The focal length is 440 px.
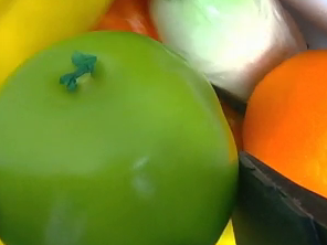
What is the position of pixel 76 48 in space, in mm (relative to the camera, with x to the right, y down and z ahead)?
(-25, -21, 122)

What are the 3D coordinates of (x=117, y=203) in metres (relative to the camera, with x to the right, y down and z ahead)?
(-0.011, 0.020, 0.107)

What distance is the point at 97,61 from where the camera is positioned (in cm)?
11.6

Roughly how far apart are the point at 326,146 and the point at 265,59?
50 millimetres

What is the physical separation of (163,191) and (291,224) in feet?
0.100

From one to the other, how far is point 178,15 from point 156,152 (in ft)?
0.305

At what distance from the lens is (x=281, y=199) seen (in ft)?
0.339

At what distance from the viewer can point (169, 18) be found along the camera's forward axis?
18.8 centimetres

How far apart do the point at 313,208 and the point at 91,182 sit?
5.1cm

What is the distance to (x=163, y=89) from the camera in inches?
4.50

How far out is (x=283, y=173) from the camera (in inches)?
7.85

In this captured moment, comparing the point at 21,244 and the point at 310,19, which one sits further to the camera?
the point at 310,19

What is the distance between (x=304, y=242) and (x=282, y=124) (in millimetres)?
110

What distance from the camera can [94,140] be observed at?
10.6 centimetres

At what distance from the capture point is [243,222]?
13.2 centimetres

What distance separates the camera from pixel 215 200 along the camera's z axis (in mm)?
120

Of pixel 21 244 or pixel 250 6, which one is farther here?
pixel 250 6

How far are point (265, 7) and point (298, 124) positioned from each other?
0.053 metres

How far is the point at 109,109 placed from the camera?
0.109m

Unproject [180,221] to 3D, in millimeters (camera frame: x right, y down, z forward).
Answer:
(4, 25, 114)

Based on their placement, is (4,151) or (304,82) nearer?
(4,151)
